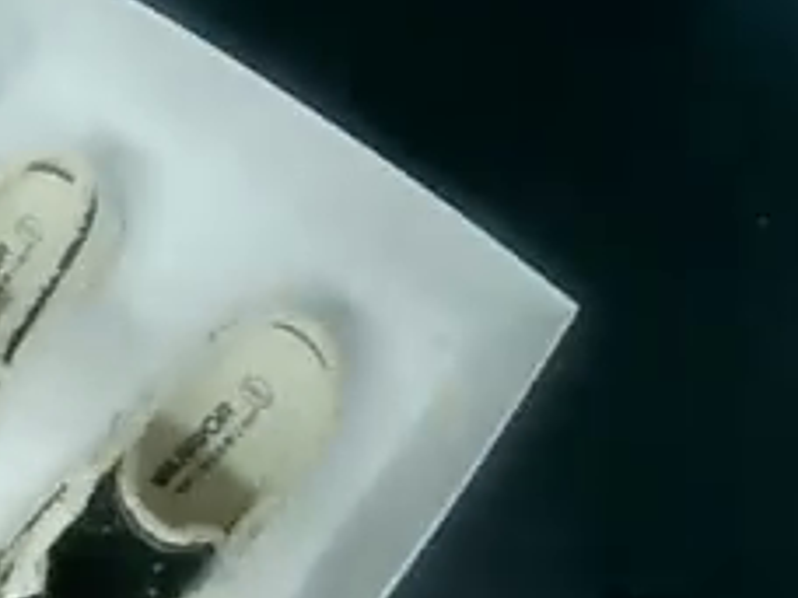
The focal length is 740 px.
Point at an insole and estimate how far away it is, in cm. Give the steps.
Position in the image: (243, 428)
Opposite edges: (185, 381), (293, 481)
Size in the image = √((293 − 185)² + (481 − 381)²) = 147 px
True size ≈ 6.8 cm
Distance = focal length × true size / size in the image = 740 × 6.8 / 147 = 34.2 cm
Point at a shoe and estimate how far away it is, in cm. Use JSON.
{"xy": [190, 480], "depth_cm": 34.1}
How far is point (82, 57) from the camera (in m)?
0.334
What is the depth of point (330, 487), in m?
0.371
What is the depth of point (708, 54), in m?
0.405
